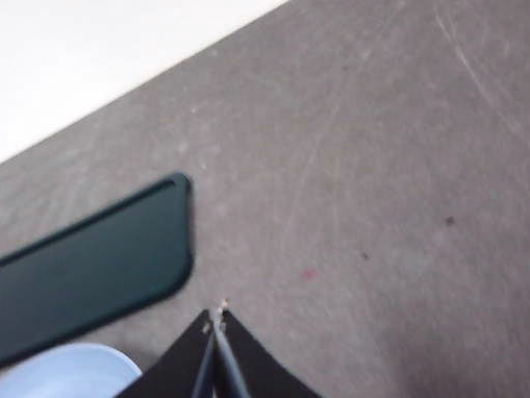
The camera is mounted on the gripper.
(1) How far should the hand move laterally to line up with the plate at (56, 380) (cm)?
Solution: left by 11.6
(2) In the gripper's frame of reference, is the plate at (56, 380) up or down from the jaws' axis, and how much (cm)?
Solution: down by 15.3
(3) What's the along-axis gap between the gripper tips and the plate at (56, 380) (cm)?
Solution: 17.5
